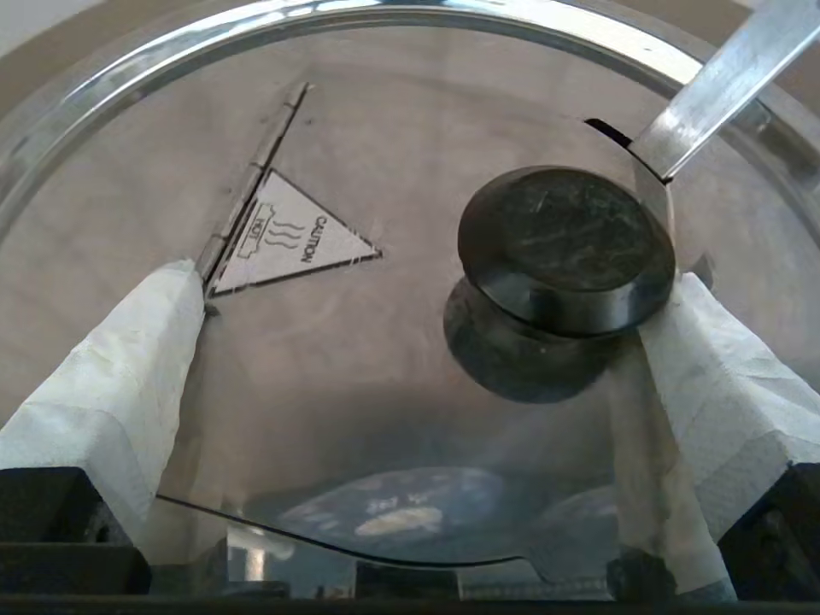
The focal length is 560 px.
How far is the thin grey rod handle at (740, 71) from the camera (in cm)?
14.2
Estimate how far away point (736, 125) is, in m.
0.17
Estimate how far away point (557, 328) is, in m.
0.11
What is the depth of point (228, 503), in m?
0.12
